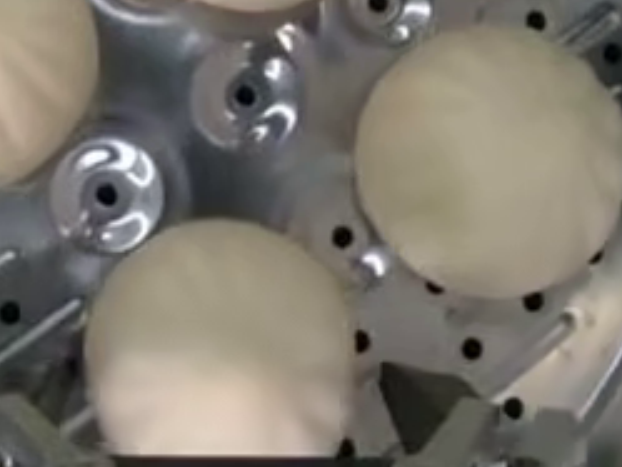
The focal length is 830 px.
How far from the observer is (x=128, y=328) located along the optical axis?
0.768ft

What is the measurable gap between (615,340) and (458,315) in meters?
0.049

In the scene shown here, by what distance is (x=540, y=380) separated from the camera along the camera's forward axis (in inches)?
10.56

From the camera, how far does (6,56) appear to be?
0.194 metres

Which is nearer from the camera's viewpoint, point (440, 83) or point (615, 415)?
point (440, 83)

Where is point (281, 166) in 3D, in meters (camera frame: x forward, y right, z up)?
(0.254, -0.010, 0.021)

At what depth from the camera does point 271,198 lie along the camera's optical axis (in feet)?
0.831

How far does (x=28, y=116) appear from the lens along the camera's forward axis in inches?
7.99

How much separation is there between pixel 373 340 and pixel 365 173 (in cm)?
5.2

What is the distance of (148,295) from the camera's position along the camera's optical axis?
236 millimetres

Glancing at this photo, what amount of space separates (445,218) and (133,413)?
0.334ft

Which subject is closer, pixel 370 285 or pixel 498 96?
pixel 498 96

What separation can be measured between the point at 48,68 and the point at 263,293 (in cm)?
8.7

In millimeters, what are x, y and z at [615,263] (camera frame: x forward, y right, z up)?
(271, 92, -9)

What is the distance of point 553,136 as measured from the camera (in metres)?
0.229

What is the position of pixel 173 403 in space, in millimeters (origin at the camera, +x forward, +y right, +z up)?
(229, -39, -47)

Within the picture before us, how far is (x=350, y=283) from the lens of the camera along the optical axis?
0.259m

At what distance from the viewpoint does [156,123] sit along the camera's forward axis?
0.245 m

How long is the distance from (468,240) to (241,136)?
7.3 cm

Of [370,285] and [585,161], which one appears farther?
[370,285]

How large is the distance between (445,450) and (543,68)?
11.3 centimetres
